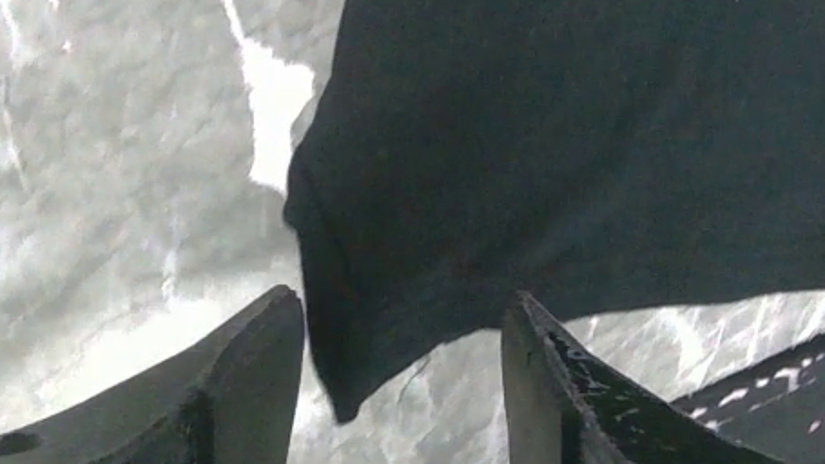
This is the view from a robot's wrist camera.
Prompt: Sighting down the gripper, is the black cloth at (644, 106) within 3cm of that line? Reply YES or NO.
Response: NO

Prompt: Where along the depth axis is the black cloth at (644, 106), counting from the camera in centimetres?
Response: The black cloth at (644, 106) has a depth from the camera of 20.2cm.

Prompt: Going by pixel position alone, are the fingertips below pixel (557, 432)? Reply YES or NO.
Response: NO.

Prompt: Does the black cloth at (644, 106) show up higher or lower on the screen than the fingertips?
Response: In the image, the black cloth at (644, 106) appears higher than the fingertips.

